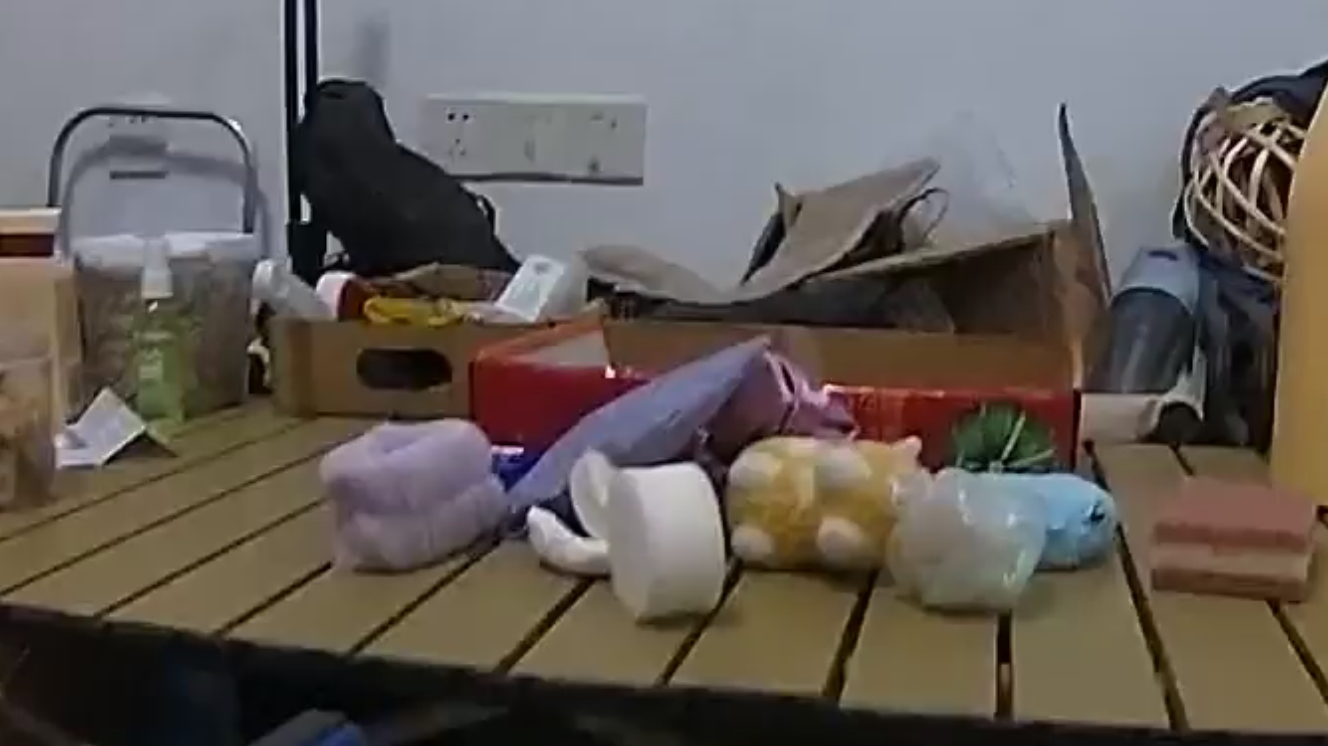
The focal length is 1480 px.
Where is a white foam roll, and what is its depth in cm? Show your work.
Pixel: (664, 522)
Edges: (652, 467), (660, 618)
Size in the image = sqrt((660 - 652)^2 + (618 - 467)^2) = 151 px
True size ≈ 5.9 cm
Depth = focal length * true size / size in the image = 1480 * 5.9 / 151 = 57.8 cm
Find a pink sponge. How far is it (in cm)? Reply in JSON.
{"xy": [411, 494], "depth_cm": 62.3}
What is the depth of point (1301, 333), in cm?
82.3
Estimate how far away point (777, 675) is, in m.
0.523
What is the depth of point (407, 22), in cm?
158.4
